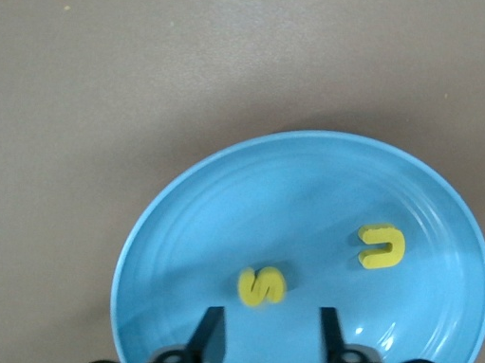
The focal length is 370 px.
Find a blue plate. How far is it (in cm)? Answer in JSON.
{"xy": [282, 200], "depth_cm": 19.0}
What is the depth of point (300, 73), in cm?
18.0
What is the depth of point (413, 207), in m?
0.191
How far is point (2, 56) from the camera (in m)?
0.167
